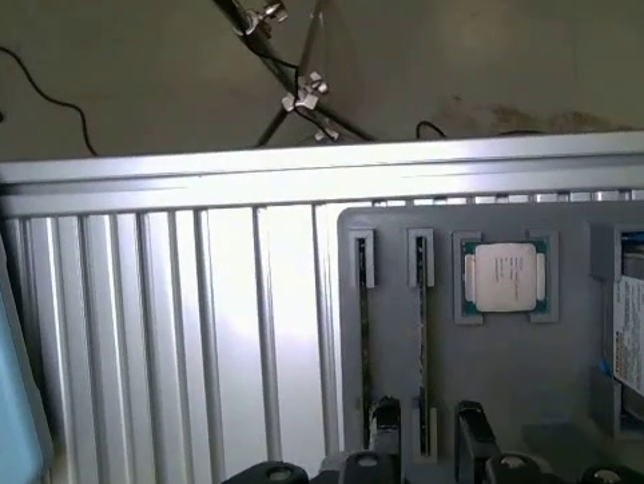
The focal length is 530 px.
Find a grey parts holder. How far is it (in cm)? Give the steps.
Location: (523, 365)
Edge pixels: (342, 358), (601, 352)
Apparent size = √((601 - 342)² + (358 - 352)²) = 259 px
Actual size ≈ 16.7 cm
Distance from the camera = focal length × actual size / apparent size = 530 × 16.7 / 259 = 34.2 cm
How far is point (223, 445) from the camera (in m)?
0.353
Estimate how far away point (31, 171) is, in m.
0.343
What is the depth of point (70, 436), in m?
0.354
